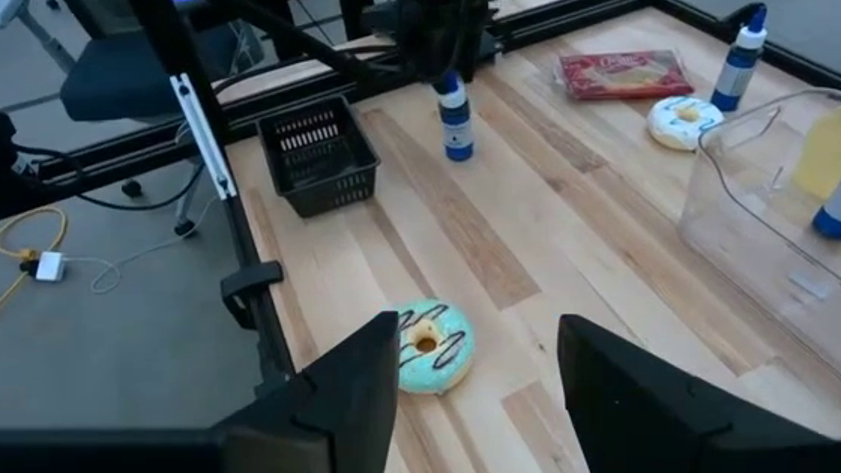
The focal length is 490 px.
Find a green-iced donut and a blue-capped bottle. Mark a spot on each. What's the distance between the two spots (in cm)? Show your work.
Green-iced donut: at (436, 331), depth ≈ 40.6 cm
Blue-capped bottle: at (452, 96), depth ≈ 53.1 cm
Gap in the image plane ≈ 23.5 cm
Depth gap = 53.1 − 40.6 = 12.5 cm
Straight-line distance = √(gap in the image plane² + depth gap²) = √(23.5² + 12.5²) = 26.6 cm
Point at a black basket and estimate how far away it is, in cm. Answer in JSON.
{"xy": [322, 158], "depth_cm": 61.1}
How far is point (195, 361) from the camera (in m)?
1.513
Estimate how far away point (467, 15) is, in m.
0.468
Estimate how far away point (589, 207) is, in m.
0.526
